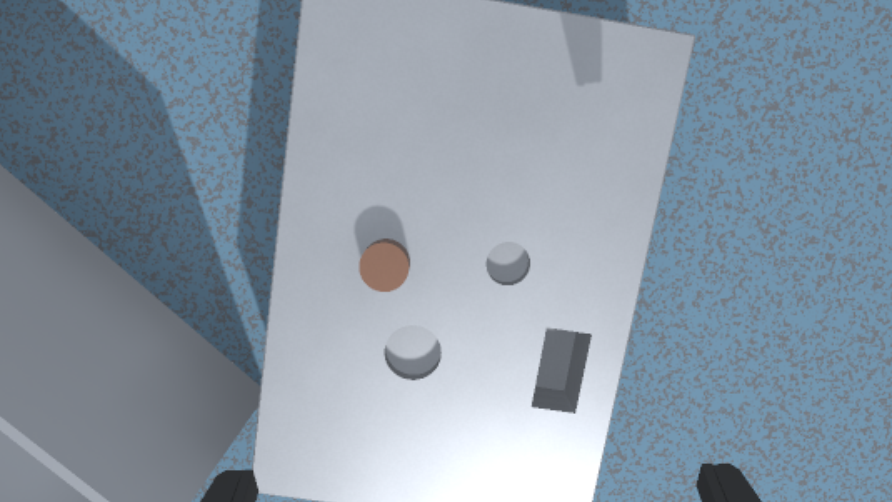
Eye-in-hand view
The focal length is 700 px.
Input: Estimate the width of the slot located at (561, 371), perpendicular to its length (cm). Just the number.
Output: 1.2
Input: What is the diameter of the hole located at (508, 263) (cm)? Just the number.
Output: 1.1
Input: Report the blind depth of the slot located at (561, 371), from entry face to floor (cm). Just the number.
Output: 1.8
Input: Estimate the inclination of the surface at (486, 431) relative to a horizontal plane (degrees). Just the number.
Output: 0
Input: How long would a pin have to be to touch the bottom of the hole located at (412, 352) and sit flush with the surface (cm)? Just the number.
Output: 0.4
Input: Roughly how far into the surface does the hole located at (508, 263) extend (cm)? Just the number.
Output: 0.4
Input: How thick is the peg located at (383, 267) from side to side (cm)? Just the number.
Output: 1.2
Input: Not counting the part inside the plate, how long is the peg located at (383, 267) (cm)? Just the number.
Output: 0.8
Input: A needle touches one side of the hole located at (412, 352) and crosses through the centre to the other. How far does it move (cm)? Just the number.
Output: 1.5
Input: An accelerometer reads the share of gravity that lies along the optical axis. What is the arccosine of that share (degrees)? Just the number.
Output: 9
